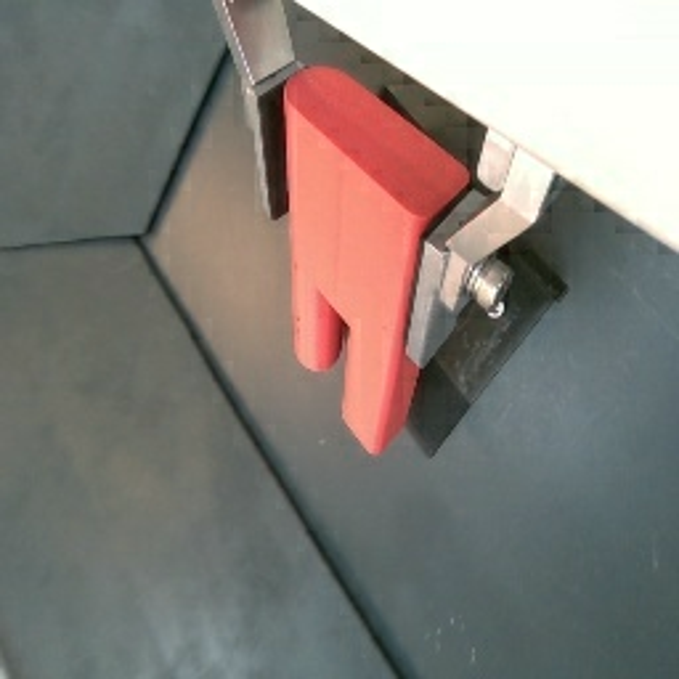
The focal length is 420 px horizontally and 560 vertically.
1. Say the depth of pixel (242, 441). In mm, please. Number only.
351
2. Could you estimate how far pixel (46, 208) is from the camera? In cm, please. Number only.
38.1
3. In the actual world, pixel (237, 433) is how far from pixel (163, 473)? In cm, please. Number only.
6.3
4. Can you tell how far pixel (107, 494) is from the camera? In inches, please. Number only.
12.8
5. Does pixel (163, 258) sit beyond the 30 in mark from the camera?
no
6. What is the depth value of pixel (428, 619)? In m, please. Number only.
0.300
